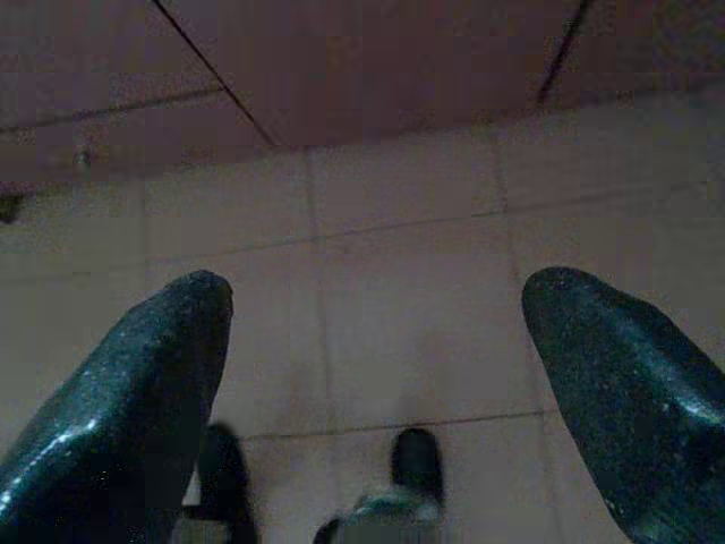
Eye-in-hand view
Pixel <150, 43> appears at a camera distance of 45.5 centimetres.
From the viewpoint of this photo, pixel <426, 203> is 70.8 centimetres away.
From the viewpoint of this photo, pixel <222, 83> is 53.3 centimetres away.
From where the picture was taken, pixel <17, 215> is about 81.4 centimetres away.
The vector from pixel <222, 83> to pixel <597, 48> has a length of 43.6 centimetres.
